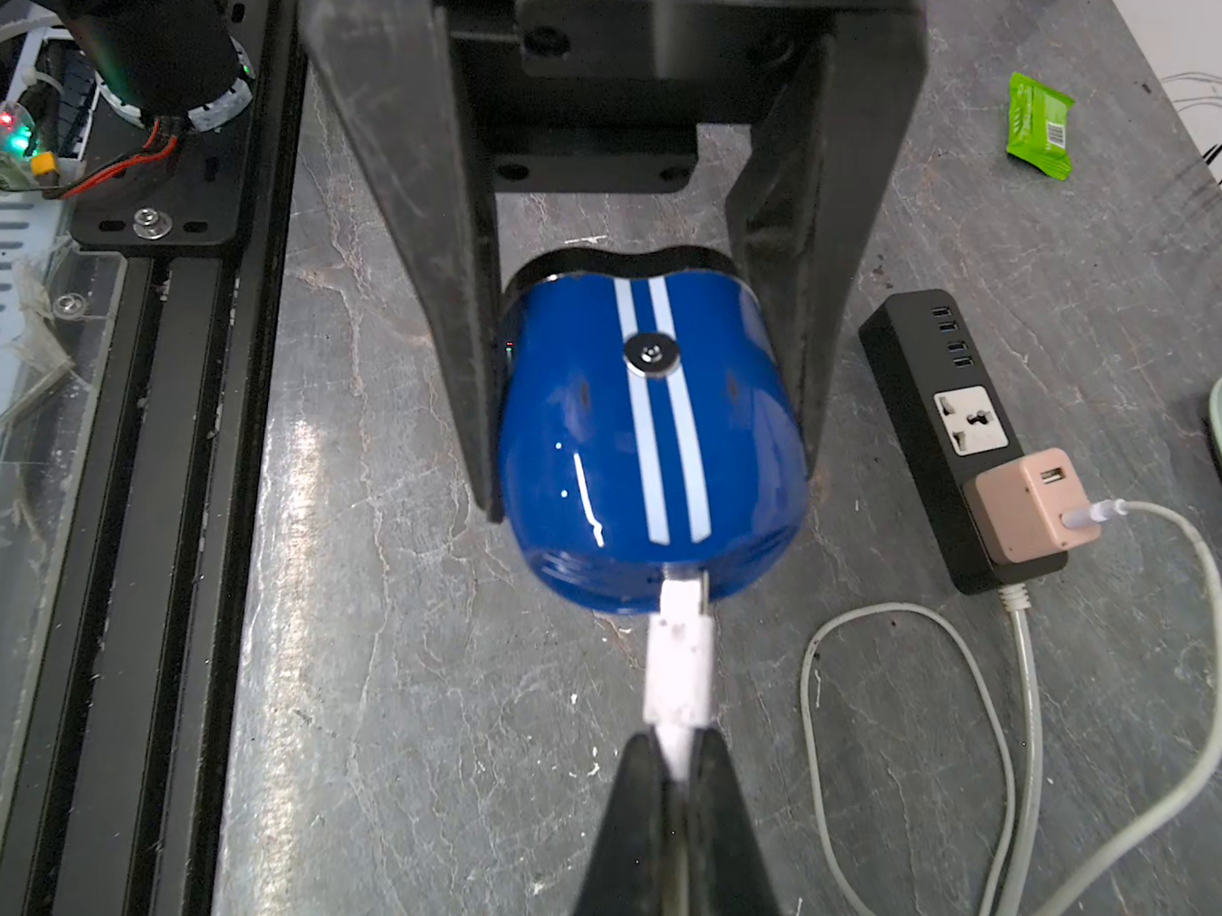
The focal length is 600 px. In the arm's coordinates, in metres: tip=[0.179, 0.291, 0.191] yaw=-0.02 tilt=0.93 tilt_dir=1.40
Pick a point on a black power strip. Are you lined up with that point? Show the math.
Black power strip: pixel (951, 425)
Going straight down, the gripper lands at: (590, 740)
Gap right in the image ≈ 0.181 m
Gap up in the image ≈ 0.143 m
Image right, in the arm's axes = (cos(yaw), sin(yaw)) = (cos(-0.02), sin(-0.02)) = (1.000, -0.020)
Image up, in the arm's axes = (-sin(yaw), cos(yaw)) = (0.020, 1.000)
Move = gap right × image right + gap up × image up = 0.181 × (1.000, -0.020) + 0.143 × (0.020, 1.000) = (0.184, 0.139) m
Target = tip + move = (0.179, 0.291) + (0.184, 0.139) = (0.363, 0.430) m
Length of the move = √(0.184² + 0.139²) = 0.231 m
Lined up (within 0.02 m)? 0.231 ≥ 0.02, so no
